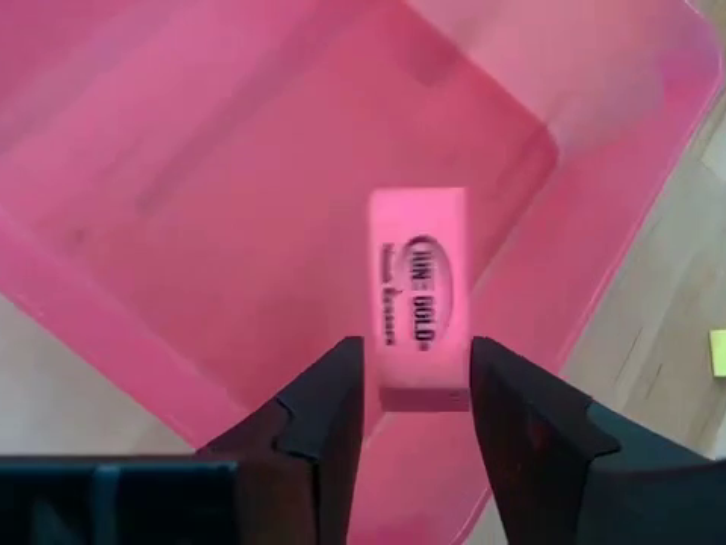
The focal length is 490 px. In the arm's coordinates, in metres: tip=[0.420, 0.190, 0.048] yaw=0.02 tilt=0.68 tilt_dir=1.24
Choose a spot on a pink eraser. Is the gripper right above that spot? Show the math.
Pink eraser: pixel (419, 309)
Going straight down, the gripper lands at: (425, 362)
Offset right in the image ≈ -0.007 m
Offset up in the image ≈ 0.008 m
Image right, in the arm's axes = (cos(yaw), sin(yaw)) = (cos(0.02), sin(0.02)) = (1.000, 0.020)
Image up, in the arm's axes = (-sin(yaw), cos(yaw)) = (-0.020, 1.000)
Move = offset right * image right + offset up * image up = -0.007 * (1.000, 0.020) + 0.008 * (-0.020, 1.000) = (-0.007, 0.008) m
Target = tip + move = (0.420, 0.190) + (-0.007, 0.008) = (0.413, 0.198) m
Length of the move = sqrt((-0.007)^2 + 0.008^2) = 0.011 m
Lined up (within 0.02 m)? 0.011 < 0.02, so yes
